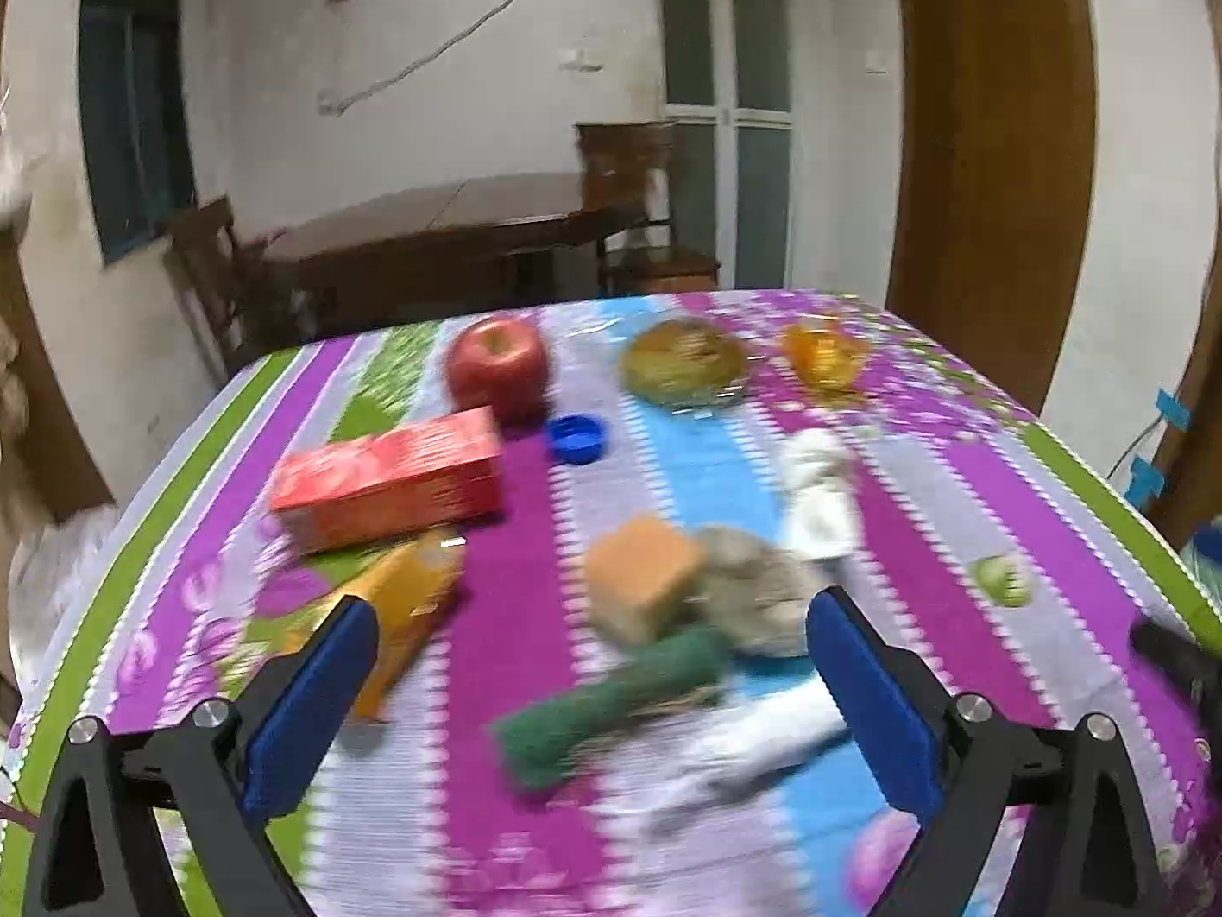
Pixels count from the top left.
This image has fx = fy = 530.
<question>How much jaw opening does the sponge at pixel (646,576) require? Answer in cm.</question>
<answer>4.8 cm</answer>
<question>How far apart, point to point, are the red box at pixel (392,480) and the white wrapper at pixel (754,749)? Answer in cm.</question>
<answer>21.6 cm</answer>
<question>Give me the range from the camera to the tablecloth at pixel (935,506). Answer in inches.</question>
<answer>10.9 in</answer>
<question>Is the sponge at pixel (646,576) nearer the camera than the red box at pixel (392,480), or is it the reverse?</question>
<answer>the sponge</answer>
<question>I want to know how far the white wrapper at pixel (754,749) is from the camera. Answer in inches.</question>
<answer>6.3 in</answer>
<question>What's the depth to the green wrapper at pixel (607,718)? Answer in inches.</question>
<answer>6.8 in</answer>
